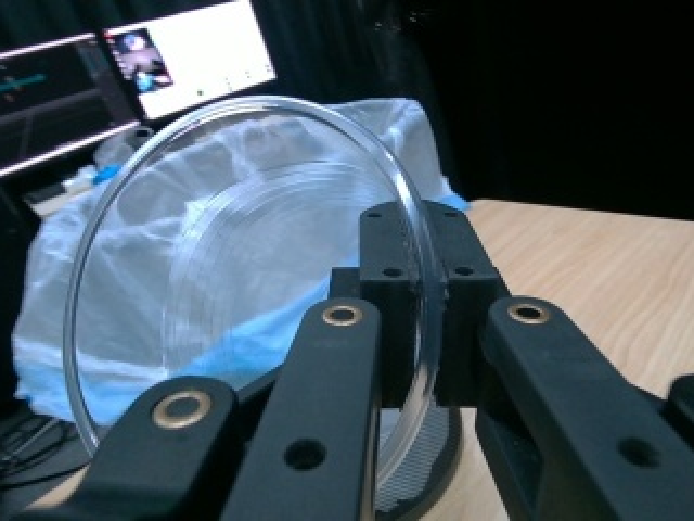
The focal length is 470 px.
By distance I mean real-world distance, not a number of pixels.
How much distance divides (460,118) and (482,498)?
137.1 centimetres

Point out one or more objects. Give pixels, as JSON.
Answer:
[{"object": "clear round plastic dish", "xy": [248, 270]}]

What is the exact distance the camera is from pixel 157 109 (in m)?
1.831

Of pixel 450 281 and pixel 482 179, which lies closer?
pixel 450 281

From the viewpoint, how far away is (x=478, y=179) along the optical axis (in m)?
1.587

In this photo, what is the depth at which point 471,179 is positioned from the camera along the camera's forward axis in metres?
1.613

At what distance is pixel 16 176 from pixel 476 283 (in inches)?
76.20

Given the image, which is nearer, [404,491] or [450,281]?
[450,281]

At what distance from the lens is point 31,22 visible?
167.4 cm

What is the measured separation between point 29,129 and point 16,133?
1.57 inches

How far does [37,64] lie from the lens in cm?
164.6

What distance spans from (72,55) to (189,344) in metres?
1.907

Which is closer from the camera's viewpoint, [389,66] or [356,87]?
[389,66]

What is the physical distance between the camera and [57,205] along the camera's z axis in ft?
4.799

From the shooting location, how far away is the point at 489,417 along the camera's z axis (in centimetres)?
8.3

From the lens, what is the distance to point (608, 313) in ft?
1.479

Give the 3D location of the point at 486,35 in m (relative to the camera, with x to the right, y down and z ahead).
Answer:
(0.392, -0.627, 1.284)

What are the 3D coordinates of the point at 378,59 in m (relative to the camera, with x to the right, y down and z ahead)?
(0.105, -0.655, 1.530)
